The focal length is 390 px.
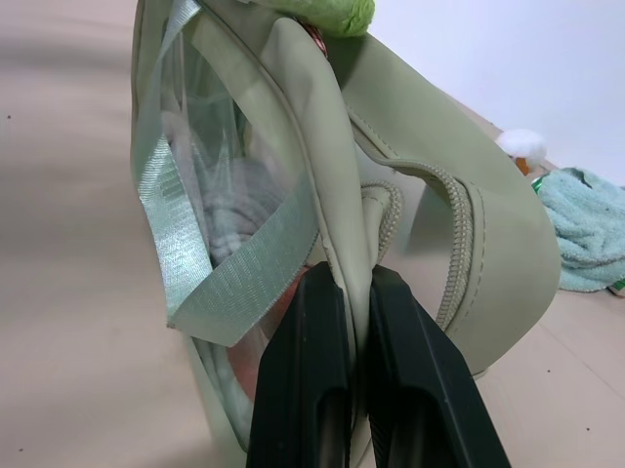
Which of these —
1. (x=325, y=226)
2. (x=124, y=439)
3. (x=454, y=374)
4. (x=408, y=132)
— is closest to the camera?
(x=454, y=374)

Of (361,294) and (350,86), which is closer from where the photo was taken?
(361,294)

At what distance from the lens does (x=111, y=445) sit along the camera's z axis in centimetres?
16.7

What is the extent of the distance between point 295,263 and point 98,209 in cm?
21.3

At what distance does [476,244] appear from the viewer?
9.1 cm

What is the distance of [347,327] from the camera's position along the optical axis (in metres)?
0.07

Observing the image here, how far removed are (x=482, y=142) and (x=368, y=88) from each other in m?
0.04

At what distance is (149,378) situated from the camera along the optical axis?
192 millimetres

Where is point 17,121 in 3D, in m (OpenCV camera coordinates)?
(-0.225, -0.087, 0.294)

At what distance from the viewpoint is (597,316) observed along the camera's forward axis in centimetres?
35.4

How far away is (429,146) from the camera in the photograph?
118 millimetres

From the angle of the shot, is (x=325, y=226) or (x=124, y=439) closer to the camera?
(x=325, y=226)

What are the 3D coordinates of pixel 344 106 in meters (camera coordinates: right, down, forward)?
(0.010, -0.034, 0.101)

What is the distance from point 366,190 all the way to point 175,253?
12.3 cm

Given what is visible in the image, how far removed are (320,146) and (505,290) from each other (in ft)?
0.19

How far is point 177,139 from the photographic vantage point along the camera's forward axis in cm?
19.9

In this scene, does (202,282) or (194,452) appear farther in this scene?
(194,452)

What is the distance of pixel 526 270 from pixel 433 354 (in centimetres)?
5.1

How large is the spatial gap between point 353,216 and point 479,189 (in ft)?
0.12

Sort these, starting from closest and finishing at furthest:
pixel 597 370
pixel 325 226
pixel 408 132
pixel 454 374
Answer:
pixel 454 374
pixel 325 226
pixel 408 132
pixel 597 370

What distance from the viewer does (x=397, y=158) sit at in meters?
0.12

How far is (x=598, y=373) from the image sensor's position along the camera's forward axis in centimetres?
29.7

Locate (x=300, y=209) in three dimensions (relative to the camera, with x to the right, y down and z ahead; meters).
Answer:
(-0.002, -0.006, 0.097)
